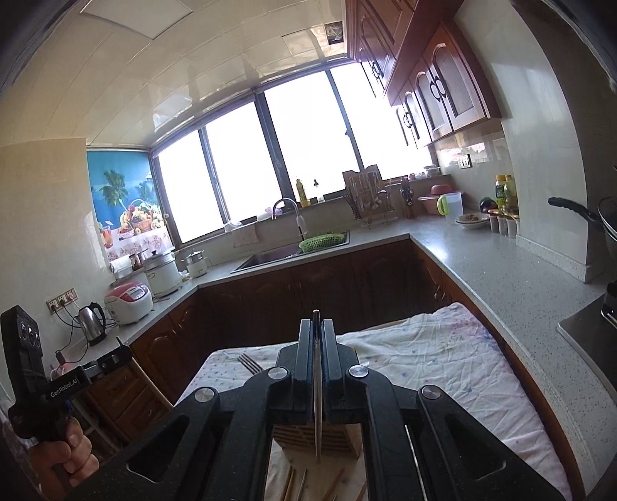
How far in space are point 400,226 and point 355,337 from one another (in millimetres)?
1019

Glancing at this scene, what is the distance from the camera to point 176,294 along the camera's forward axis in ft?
4.769

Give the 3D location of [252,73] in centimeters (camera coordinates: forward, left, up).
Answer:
(143.9, 50.4, 157.1)

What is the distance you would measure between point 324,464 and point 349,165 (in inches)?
76.17

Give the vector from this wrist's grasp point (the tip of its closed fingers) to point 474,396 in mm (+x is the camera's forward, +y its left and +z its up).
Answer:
(162, -276, -190)

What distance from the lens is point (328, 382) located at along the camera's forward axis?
0.075 m

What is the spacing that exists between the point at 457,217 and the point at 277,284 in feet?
3.575

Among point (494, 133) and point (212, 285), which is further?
point (212, 285)

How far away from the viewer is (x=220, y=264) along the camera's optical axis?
6.461ft

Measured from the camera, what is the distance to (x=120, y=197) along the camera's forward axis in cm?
153.8

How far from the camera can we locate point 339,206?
5.700 feet

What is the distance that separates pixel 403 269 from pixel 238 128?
184.6 cm

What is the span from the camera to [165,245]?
82.00 inches

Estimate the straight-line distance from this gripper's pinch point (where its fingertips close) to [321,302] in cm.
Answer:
129.8

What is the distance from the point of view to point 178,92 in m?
1.277

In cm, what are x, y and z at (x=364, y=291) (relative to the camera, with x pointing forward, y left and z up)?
(134.7, -29.4, -15.8)

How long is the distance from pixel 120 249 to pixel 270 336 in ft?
4.809

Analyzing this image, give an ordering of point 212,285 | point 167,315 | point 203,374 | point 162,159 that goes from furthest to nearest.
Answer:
1. point 162,159
2. point 212,285
3. point 167,315
4. point 203,374

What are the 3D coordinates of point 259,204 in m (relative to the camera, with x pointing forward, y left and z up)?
(2.049, 0.486, 0.539)

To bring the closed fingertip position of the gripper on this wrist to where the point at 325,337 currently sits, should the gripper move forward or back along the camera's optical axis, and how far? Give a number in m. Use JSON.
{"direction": "back", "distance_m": 0.025}

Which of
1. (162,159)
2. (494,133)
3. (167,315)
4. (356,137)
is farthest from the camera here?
(162,159)

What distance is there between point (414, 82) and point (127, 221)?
238.7 cm

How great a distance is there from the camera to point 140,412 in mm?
762

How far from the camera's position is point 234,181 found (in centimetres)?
202.0

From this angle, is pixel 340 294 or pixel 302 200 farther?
pixel 302 200

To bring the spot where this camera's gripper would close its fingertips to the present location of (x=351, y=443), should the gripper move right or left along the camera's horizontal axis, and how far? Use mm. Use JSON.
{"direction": "right", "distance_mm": 51}

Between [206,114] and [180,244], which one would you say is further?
[180,244]
